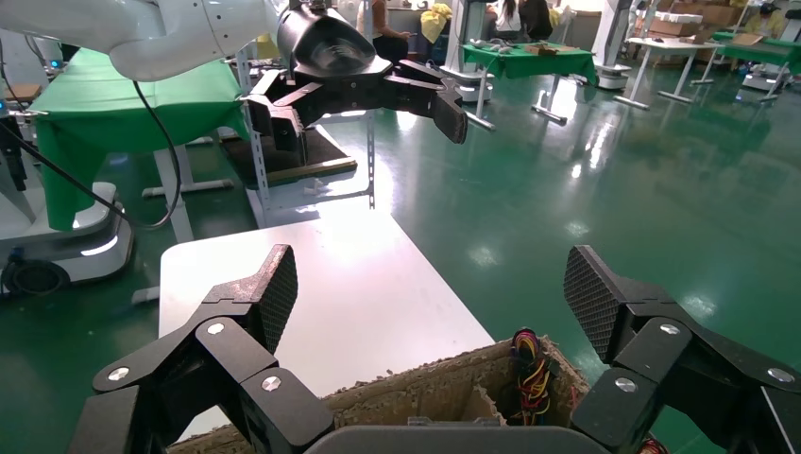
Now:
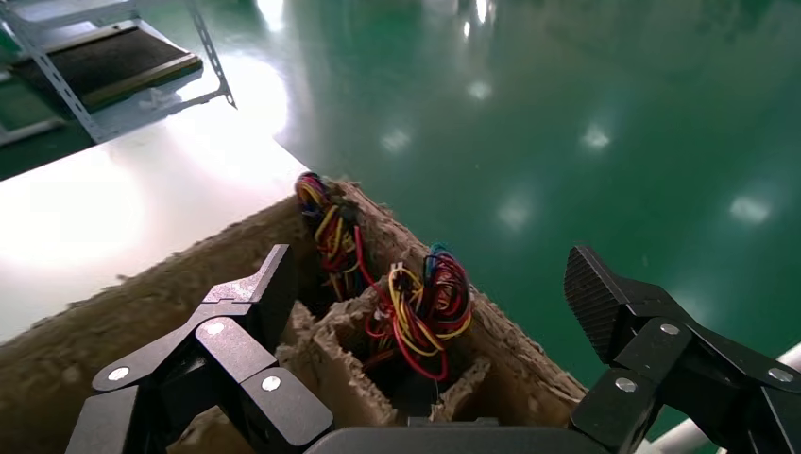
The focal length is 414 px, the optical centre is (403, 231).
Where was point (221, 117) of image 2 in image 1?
[385, 225]
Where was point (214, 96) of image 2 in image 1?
[361, 194]
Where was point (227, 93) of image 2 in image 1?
[371, 194]
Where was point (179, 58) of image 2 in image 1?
[341, 158]
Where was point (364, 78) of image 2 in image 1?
[478, 200]
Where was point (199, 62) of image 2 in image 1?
[355, 165]
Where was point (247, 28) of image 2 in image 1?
[387, 139]
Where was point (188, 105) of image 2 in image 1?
[339, 198]
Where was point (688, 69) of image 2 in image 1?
out of view
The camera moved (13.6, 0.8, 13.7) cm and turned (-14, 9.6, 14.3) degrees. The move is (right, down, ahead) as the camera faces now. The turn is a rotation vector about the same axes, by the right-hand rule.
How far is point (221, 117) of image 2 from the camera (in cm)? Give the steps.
Match in image 1: (385, 225)
Lens distortion: small
Without the rotation = (385, 225) rotated by (14, -9.6, -14.3) degrees = (299, 135)
Disparity in x = 299 - 221 = 78 px
Pixels from centre = 299 - 403 = -104 px
Depth = (focal length * move right - pixels from centre * move ahead) / disparity = (414 * 13.6 - (-104) * 13.7) / 78 = (5630.4 - (-1424.8)) / 78 = 7055.2 / 78 = 90.5 cm
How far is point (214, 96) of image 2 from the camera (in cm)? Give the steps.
Match in image 1: (361, 194)
Lens distortion: small
Without the rotation = (361, 194) rotated by (14, -9.6, -14.3) degrees = (263, 107)
Disparity in x = 263 - 214 = 49 px
Pixels from centre = 263 - 403 = -140 px
Depth = (focal length * move right - pixels from centre * move ahead) / disparity = (414 * 13.6 - (-140) * 13.7) / 49 = (5630.4 - (-1918)) / 49 = 7548.4 / 49 = 154.0 cm
